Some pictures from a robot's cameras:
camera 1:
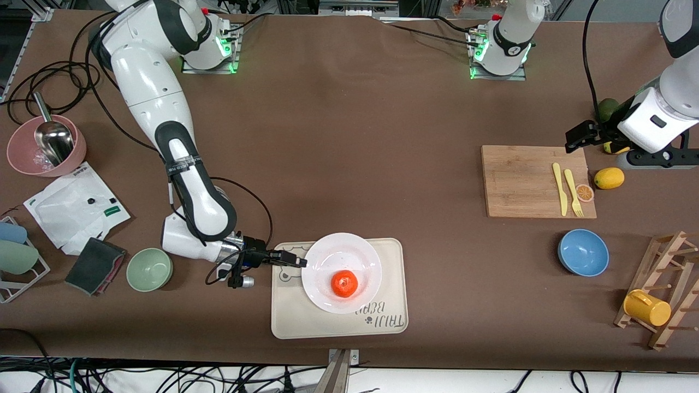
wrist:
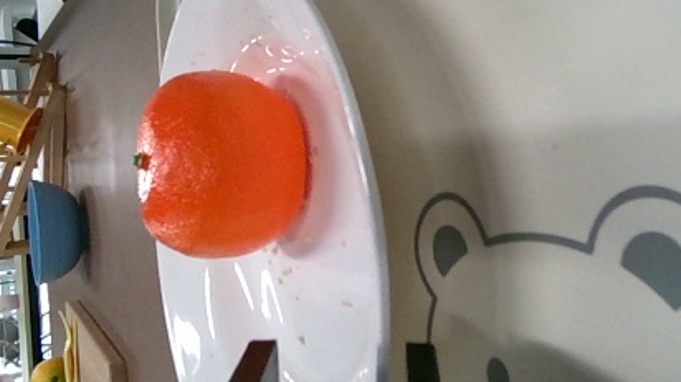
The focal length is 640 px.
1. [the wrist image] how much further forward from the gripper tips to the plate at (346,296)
0.061 m
